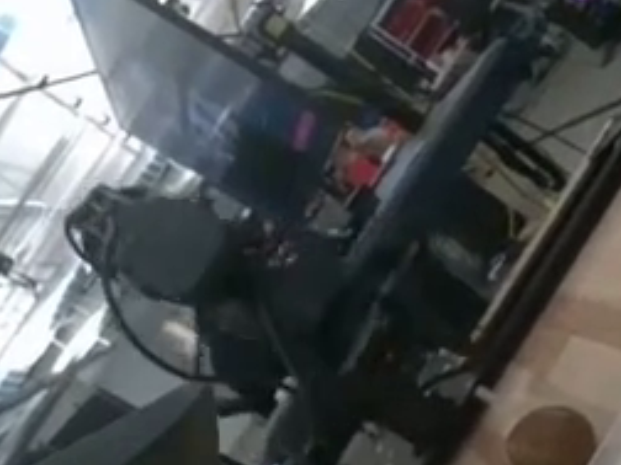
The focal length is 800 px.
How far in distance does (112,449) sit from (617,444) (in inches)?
16.36

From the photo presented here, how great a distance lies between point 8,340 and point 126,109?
3419 millimetres

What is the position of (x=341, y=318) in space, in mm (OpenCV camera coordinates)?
(22, 59, 542)

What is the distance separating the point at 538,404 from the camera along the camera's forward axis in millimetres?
624

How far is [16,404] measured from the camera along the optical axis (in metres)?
4.54

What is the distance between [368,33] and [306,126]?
12.066ft

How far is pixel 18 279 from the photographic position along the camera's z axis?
4.53 metres

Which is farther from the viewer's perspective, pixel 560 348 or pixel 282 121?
pixel 282 121

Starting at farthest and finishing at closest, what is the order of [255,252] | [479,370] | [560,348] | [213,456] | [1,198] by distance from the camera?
[1,198] → [479,370] → [560,348] → [255,252] → [213,456]

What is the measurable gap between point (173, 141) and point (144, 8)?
38.8 centimetres

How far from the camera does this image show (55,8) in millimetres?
4220

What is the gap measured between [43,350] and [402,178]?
375.2cm

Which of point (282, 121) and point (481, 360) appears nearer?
point (481, 360)

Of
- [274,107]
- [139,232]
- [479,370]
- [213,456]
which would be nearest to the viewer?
[213,456]

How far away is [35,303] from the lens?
14.916 ft

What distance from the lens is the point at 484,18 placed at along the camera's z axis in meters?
4.64

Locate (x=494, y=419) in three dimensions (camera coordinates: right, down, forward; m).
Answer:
(0.165, 0.168, 0.698)

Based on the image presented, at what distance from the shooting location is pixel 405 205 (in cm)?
119.8

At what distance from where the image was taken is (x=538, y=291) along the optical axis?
76.5 centimetres

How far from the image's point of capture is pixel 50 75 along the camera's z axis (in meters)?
4.42

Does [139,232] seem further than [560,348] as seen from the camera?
No

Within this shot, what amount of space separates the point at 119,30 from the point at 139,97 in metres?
0.18

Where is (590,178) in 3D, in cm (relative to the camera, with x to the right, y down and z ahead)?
(29.1, -5.6, 80.8)
